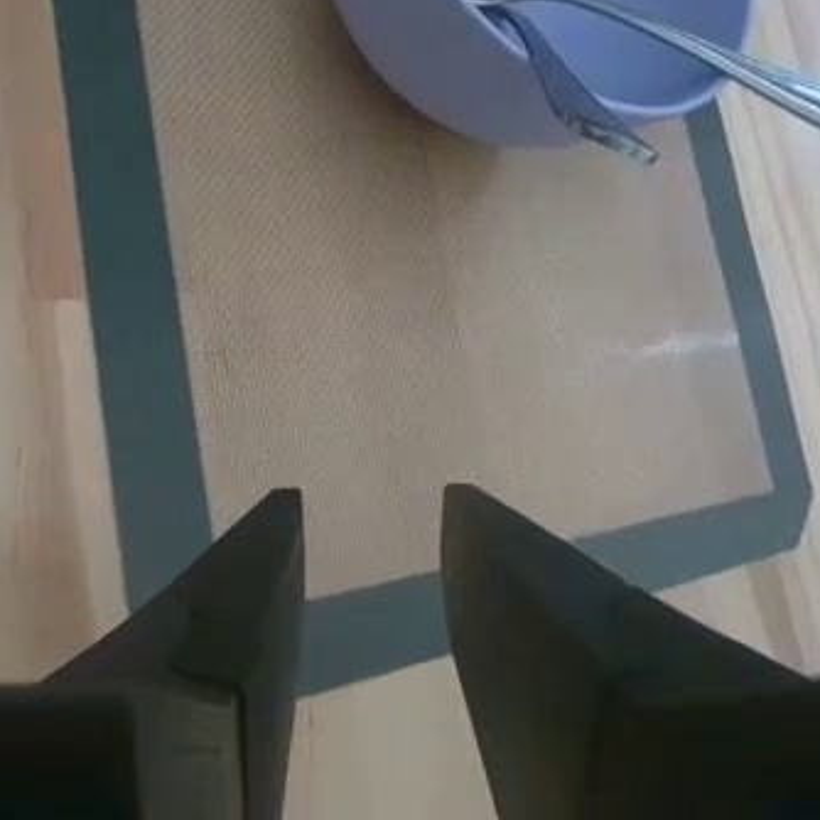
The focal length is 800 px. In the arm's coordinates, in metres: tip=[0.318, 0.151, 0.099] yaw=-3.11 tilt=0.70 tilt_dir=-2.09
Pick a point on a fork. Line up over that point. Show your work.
Fork: pixel (754, 79)
Spot straight below the gripper: (165, 542)
Gap right in the image ≈ 0.149 m
Gap up in the image ≈ 0.132 m
Image right, in the arm's axes = (cos(yaw), sin(yaw)) = (cos(-3.11), sin(-3.11)) = (-1.000, -0.032)
Image up, in the arm's axes = (-sin(yaw), cos(yaw)) = (0.032, -1.000)
Move = gap right × image right + gap up × image up = 0.149 × (-1.000, -0.032) + 0.132 × (0.032, -1.000) = (-0.145, -0.137) m
Target = tip + move = (0.318, 0.151) + (-0.145, -0.137) = (0.173, 0.014) m
Distance to move = √((-0.145)² + (-0.137)²) = 0.199 m
Lined up before the move (within 0.02 m)? 0.199 ≥ 0.02, so no
